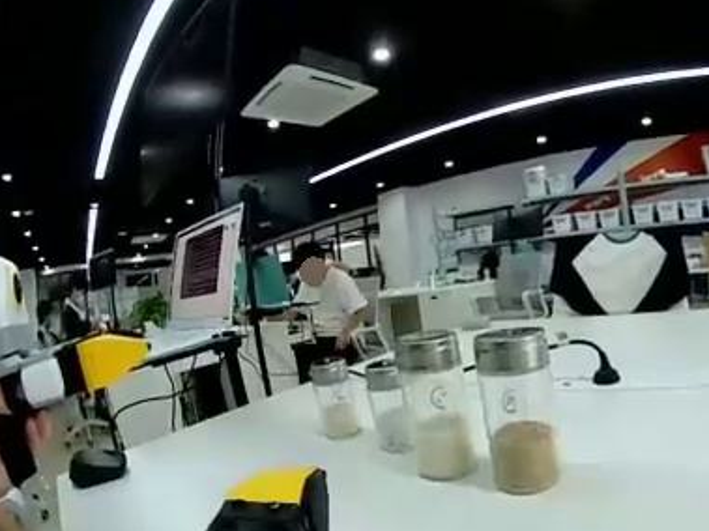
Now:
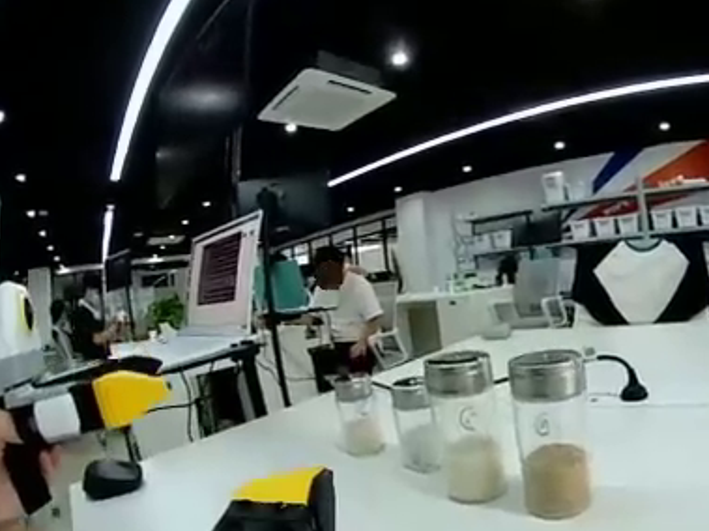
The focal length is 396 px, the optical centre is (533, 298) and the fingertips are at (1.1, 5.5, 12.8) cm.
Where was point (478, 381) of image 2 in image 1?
[445, 358]
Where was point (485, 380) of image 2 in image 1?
[452, 357]
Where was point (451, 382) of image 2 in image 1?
[420, 358]
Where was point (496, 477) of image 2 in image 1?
[466, 454]
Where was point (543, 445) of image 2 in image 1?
[510, 422]
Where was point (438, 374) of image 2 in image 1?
[407, 351]
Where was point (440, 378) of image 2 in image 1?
[409, 354]
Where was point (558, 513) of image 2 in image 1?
[526, 488]
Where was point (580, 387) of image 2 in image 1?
[543, 361]
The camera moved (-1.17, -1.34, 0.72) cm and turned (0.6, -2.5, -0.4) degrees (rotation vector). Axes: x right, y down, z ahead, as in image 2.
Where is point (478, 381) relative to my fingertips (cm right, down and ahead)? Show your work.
Match in image 1: (445, 358)
Lens distortion: small
Without the rotation = (445, 358) rotated by (-0.6, 2.5, 0.4) degrees = (462, 361)
Disparity in y = 361 - 381 = -20 px
Pixels from centre = 361 - 298 = 63 px
Depth = (focal length × move down - pixels from centre × move ahead) / disparity = (396 × (-1.34) - 63 × 0.72) / (-20) = (-530.64 - 45.36) / (-20) = -576 / (-20) = 28.8 cm
Right of the camera ≈ -4.1 cm
Down from the camera ≈ 6.2 cm
From the fingertips = (right, down, depth) - fingertips = (-4.1, 6.2, 28.8) - (1.1, 5.5, 12.8) = (-5.2, 0.7, 16.0) cm
Is that point where the fingertips would close? no
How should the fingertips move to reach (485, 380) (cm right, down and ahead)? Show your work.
Match in image 1: (452, 357)
Lens distortion: small
Without the rotation = (452, 357) rotated by (-0.6, 2.5, 0.4) degrees = (469, 360)
Disparity in y = 360 - 380 = -20 px
Pixels from centre = 360 - 298 = 62 px
Depth = (focal length × move down - pixels from centre × move ahead) / disparity = (396 × (-1.34) - 62 × 0.72) / (-20) = (-530.64 - 44.64) / (-20) = -575.28 / (-20) = 28.8 cm
Right of the camera ≈ -3.6 cm
Down from the camera ≈ 6.1 cm
From the fingertips = (right, down, depth) - fingertips = (-3.6, 6.1, 28.8) - (1.1, 5.5, 12.8) = (-4.7, 0.6, 16.0) cm
Is that point where the fingertips would close? no
